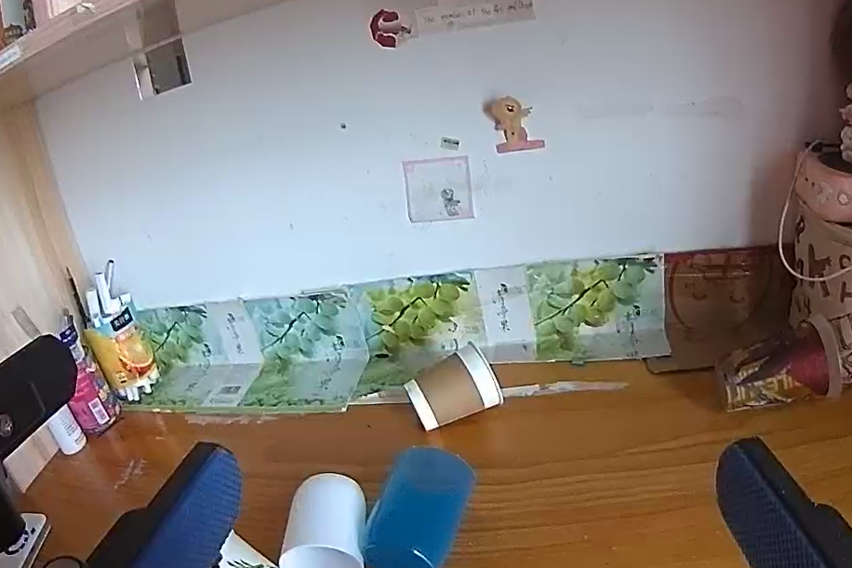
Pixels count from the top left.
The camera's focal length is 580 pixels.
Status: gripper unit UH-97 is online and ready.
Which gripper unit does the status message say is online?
The status message says unit UH-97 is online.
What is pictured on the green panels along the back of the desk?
Leafy green branches
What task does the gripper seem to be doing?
It seems to be picking up or arranging the cups on the desk.
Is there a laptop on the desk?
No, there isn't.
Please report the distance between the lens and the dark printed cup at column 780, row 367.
About 0.477 metres.
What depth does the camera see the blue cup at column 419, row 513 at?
The depth is 0.402 metres.
